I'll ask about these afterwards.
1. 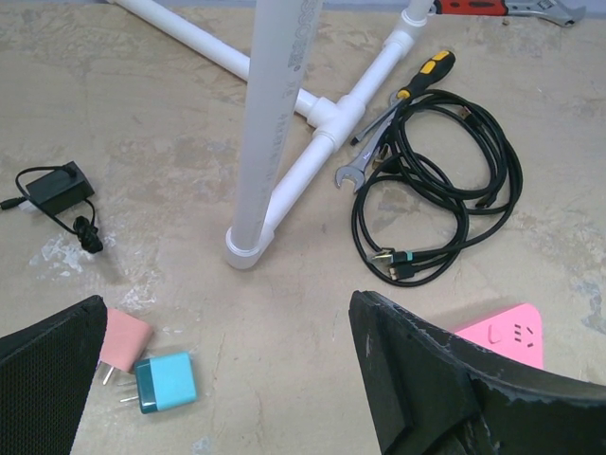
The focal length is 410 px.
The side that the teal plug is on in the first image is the left.
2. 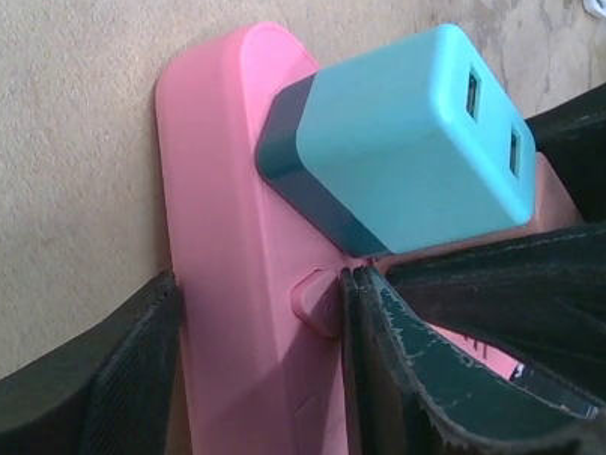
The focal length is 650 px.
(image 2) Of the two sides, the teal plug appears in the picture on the right.
